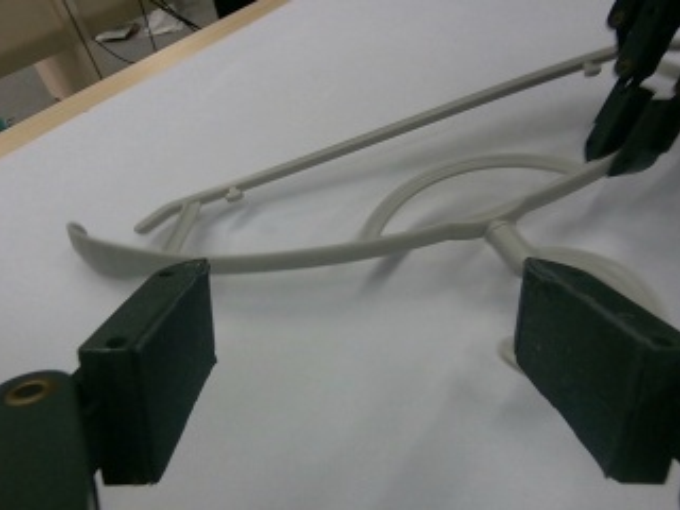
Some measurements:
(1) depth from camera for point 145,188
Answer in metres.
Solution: 0.309 metres
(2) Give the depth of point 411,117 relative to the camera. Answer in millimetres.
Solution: 324 millimetres
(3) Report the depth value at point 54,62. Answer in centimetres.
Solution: 147.1 centimetres
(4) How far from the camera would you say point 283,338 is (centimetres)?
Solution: 21.7 centimetres
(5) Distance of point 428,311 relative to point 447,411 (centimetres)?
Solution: 5.0 centimetres
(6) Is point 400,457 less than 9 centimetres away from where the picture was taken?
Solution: no
